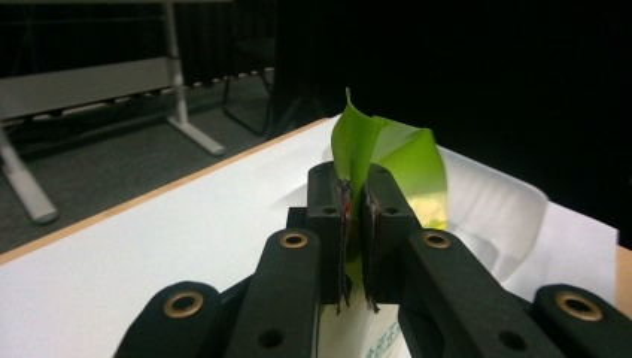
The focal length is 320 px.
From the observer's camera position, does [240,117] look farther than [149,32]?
Yes

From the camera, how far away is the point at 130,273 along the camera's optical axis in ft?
1.068

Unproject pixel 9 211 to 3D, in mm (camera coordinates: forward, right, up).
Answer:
(1218, -1162, -120)

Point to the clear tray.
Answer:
(491, 208)

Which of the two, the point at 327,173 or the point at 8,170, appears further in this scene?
the point at 8,170

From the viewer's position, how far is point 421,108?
115.6 cm

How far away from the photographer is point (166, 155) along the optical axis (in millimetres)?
1626

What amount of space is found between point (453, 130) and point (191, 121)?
1505 millimetres

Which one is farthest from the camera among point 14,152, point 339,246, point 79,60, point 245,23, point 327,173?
point 245,23

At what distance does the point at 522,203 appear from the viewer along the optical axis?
1.240 feet

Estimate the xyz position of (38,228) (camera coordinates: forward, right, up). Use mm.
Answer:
(1168, -1013, -180)

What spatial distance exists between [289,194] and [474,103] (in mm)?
815

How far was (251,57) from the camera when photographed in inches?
69.58

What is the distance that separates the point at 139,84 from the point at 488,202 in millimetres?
1703

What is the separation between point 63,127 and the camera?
1.729 meters

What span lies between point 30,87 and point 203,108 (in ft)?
3.009

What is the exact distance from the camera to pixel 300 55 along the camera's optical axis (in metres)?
1.460

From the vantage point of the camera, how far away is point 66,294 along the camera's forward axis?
299 mm
